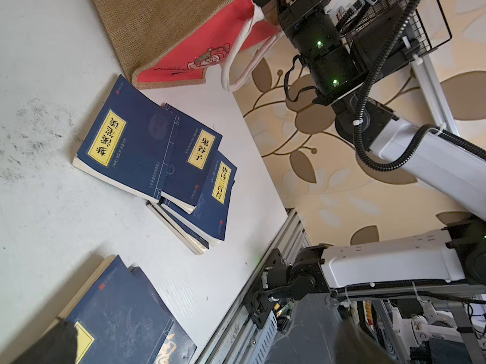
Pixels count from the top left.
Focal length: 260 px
<question>To aim at the canvas bag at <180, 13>, where should the TCP go, across and up or down? In cm, please. Format: JSON Use signs: + is right and up.</question>
<answer>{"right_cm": -3.8, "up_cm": 13.1}</answer>
<question>Where does the book at <123, 155> sit laterally compared with the fingertips? In cm, please. Format: JSON Positive means right.</question>
<answer>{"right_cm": -12.4}</answer>
<question>The canvas bag: how far in front of the fingers, along the direction the hand points? In cm, please. Format: JSON</question>
<answer>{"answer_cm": 39.2}</answer>
